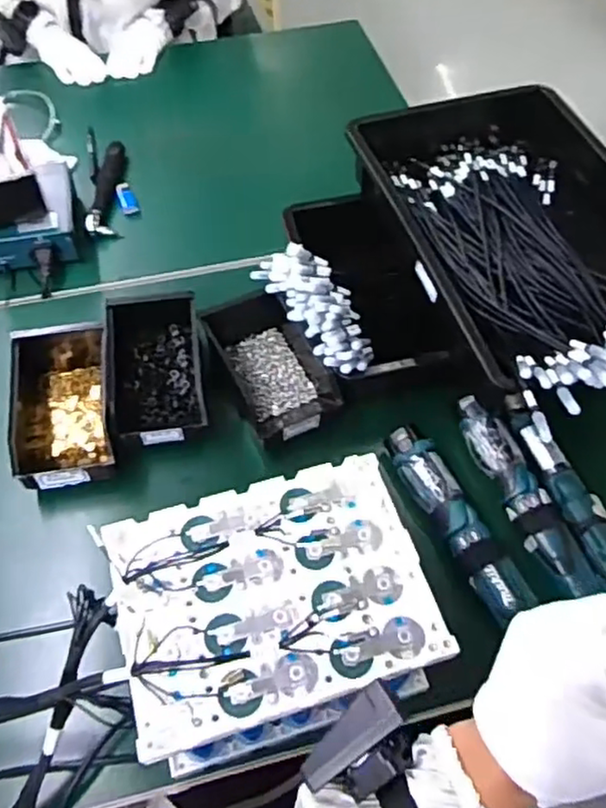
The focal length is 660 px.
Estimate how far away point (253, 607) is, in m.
0.493
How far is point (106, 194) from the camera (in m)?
0.971
